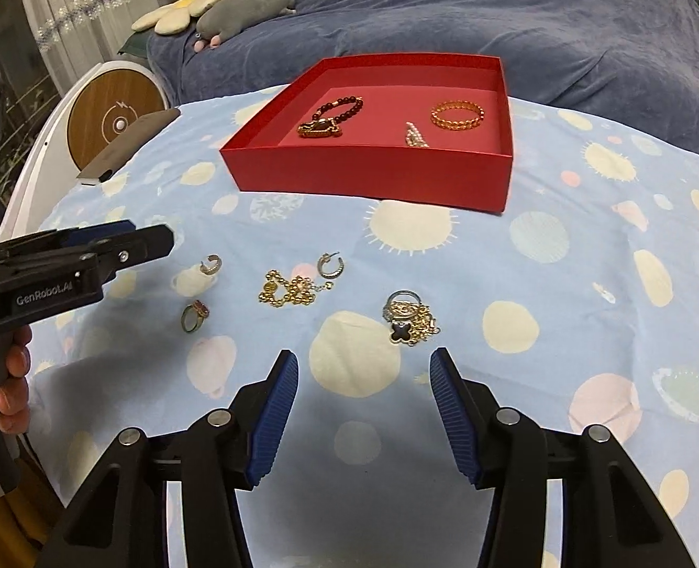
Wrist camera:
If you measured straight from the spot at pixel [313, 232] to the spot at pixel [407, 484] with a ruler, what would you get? Just about 18.0 cm.
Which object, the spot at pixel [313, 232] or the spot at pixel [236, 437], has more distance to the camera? The spot at pixel [313, 232], I'd say.
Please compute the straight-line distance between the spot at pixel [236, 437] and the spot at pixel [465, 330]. Close to 13.8 cm.
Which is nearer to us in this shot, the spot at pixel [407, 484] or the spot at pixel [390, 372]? That's the spot at pixel [407, 484].
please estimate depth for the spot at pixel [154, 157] About 39.8 cm.
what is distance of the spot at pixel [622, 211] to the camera Somewhere near 19.4 cm.
